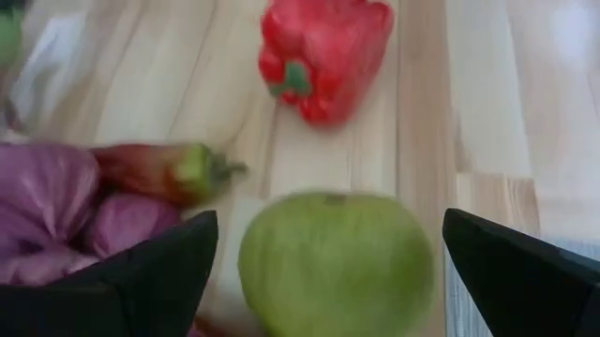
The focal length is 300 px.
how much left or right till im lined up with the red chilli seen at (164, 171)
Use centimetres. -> left: 8.9
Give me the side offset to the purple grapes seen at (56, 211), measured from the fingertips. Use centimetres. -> left: 11.9
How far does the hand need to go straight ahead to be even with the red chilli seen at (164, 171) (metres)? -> 0.065
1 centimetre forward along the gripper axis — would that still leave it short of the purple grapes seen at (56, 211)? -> Yes.
